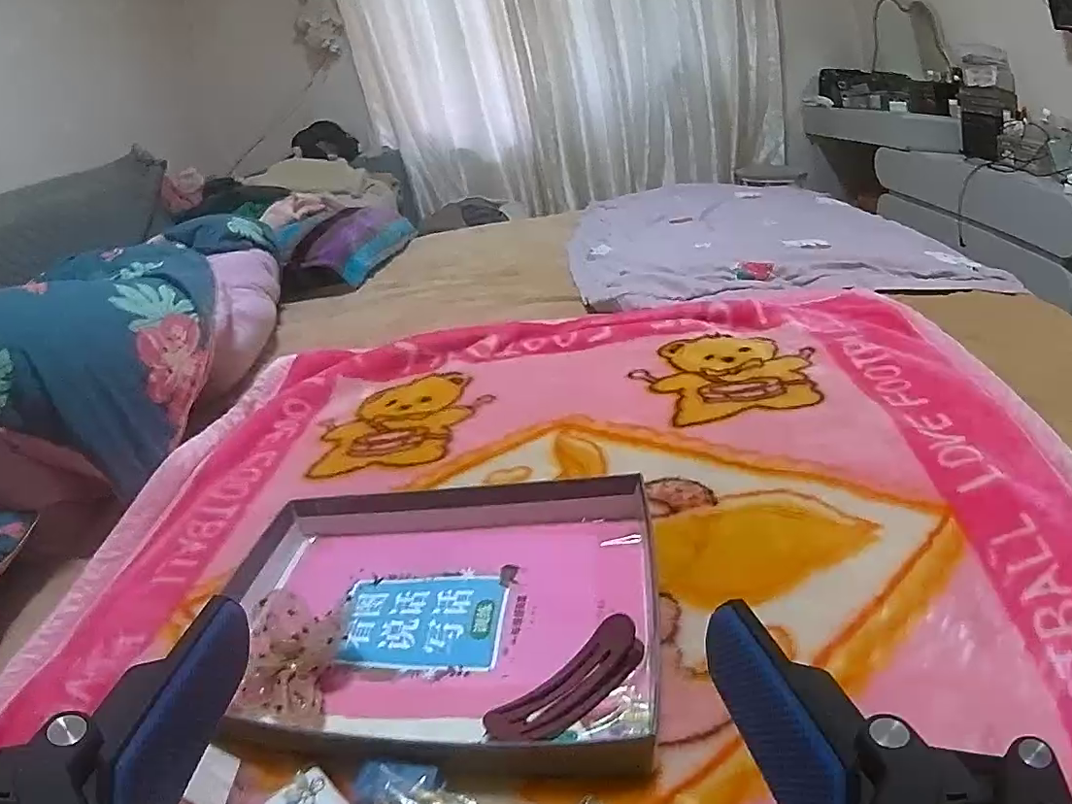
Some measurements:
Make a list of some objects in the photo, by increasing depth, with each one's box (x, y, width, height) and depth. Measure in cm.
- brown hair clip: [483, 614, 163, 128]; 32.0 cm
- open shallow box: [219, 476, 440, 301]; 40.1 cm

